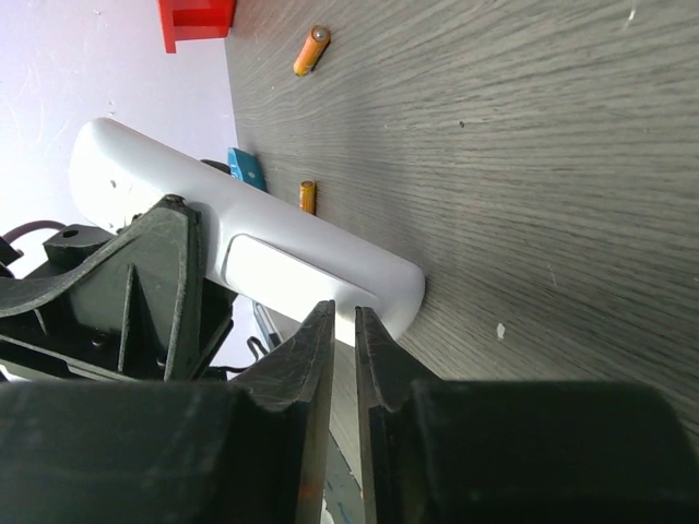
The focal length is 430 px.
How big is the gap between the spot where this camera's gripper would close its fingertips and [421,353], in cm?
4.9

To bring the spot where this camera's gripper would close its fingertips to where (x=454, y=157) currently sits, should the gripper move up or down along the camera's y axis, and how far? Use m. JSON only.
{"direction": "up", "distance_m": 0.051}

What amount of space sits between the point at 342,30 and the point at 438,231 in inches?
4.64

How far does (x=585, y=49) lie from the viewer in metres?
0.087

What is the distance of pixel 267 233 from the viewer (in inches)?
5.79

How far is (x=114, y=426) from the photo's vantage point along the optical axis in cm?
3.2

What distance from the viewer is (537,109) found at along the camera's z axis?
0.331ft

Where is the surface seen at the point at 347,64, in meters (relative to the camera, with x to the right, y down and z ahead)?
(-0.002, -0.094, 0.203)

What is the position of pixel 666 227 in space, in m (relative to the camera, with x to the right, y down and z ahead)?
(0.058, -0.006, 0.077)

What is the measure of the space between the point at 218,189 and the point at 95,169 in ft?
0.145

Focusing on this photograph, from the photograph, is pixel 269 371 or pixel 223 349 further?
pixel 223 349

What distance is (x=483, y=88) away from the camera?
118mm

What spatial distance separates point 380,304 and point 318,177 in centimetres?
14.6

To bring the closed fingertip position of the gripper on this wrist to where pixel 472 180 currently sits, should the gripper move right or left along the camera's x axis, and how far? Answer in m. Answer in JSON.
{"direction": "right", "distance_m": 0.039}

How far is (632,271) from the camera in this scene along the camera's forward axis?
0.279 ft

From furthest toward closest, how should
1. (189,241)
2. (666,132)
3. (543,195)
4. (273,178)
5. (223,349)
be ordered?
1. (223,349)
2. (273,178)
3. (189,241)
4. (543,195)
5. (666,132)

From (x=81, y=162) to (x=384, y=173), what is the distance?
0.379ft

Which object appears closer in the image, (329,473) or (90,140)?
(90,140)

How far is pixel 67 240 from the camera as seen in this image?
0.694 ft

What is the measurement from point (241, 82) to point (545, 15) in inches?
18.30

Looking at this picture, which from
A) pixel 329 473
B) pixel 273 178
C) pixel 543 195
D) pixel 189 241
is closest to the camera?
pixel 543 195

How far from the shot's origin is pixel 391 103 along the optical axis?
0.169 m

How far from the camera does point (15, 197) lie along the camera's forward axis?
60.0cm

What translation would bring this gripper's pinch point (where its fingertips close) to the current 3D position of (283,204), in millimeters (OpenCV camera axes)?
(-22, -38, 4)

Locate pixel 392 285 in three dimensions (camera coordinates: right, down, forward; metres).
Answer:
(0.015, 0.008, 0.152)

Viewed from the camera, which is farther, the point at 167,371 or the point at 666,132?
the point at 167,371

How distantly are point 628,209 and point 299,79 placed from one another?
0.242 metres
